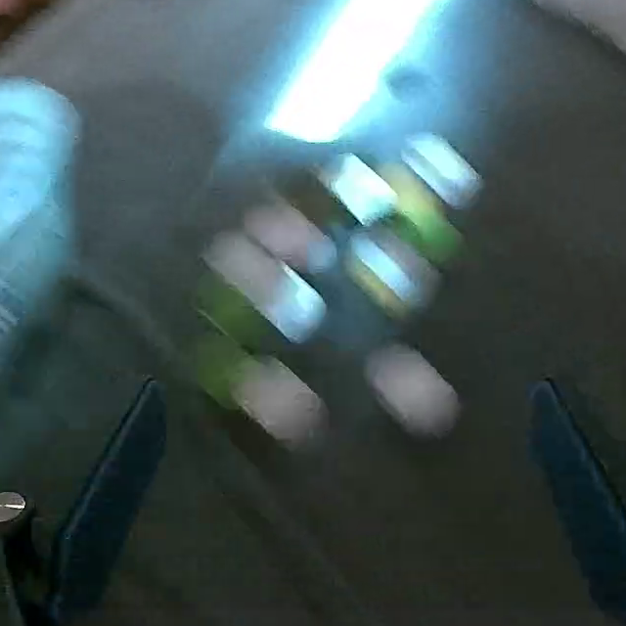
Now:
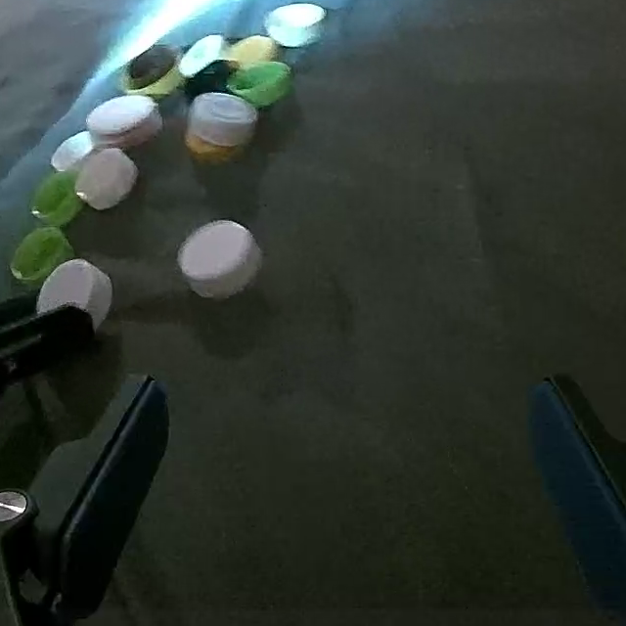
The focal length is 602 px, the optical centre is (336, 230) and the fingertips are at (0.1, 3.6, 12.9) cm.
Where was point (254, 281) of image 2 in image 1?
[453, 424]
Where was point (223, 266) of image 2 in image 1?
[432, 414]
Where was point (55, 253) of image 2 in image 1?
[240, 365]
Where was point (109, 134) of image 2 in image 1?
[270, 246]
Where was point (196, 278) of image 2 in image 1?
[405, 419]
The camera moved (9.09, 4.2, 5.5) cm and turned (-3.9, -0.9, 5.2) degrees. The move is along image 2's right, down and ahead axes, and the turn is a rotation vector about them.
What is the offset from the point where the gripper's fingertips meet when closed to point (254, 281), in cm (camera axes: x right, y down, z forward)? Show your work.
Same point in image 1: (453, 424)
Lens distortion: small
Without the rotation = (453, 424) rotated by (3.9, 0.9, -5.2) degrees = (476, 369)
Parallax in x = 476 - 254 = 222 px
Pixels from centre = 476 - 336 = 140 px
Depth = (focal length × move right - pixels from centre × move ahead) / parallax = (602 × 9.09 - 140 × 5.5) / 222 = (5472.18 - 770) / 222 = 4702.18 / 222 = 21.2 cm
Right of the camera = (x - centre x) × depth / focal length = (254 - 336) × 21.2 / 602 = -2.9 cm
Down from the camera = (y - centre y) × depth / focal length = (281 - 230) × 21.2 / 602 = 1.8 cm
Offset = (right, down, depth) - fingertips = (-2.9, 1.8, 21.2) - (0.1, 3.6, 12.9) = (-3.0, -1.8, 8.3) cm
Between the fingers? no
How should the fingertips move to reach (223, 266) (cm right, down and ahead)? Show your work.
Same point in image 1: (432, 414)
Lens distortion: small
Without the rotation = (432, 414) rotated by (3.9, 0.9, -5.2) degrees = (454, 361)
Parallax in x = 454 - 223 = 231 px
Pixels from centre = 454 - 336 = 118 px
Depth = (focal length × move right - pixels from centre × move ahead) / parallax = (602 × 9.09 - 118 × 5.5) / 231 = (5472.18 - 649) / 231 = 4823.18 / 231 = 20.9 cm
Right of the camera = (x - centre x) × depth / focal length = (223 - 336) × 20.9 / 602 = -3.9 cm
Down from the camera = (y - centre y) × depth / focal length = (266 - 230) × 20.9 / 602 = 1.2 cm
Offset = (right, down, depth) - fingertips = (-3.9, 1.2, 20.9) - (0.1, 3.6, 12.9) = (-4.0, -2.4, 8.0) cm
Between the fingers? no
